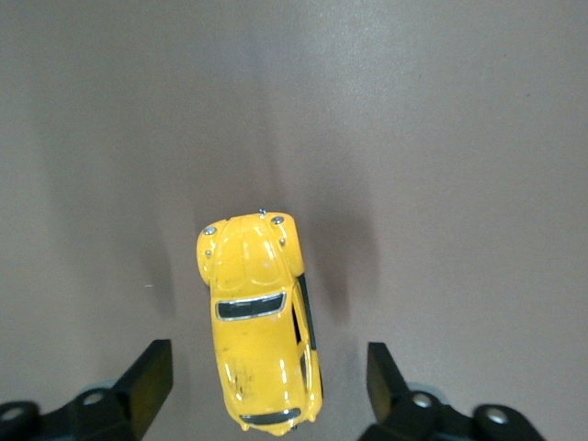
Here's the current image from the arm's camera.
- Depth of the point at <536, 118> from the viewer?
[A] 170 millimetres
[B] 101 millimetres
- [A]
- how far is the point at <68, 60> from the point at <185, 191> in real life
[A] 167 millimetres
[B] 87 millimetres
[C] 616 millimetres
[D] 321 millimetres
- [B]
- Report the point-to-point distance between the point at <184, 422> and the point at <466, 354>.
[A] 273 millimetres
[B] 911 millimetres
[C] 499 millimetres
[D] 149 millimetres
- [D]
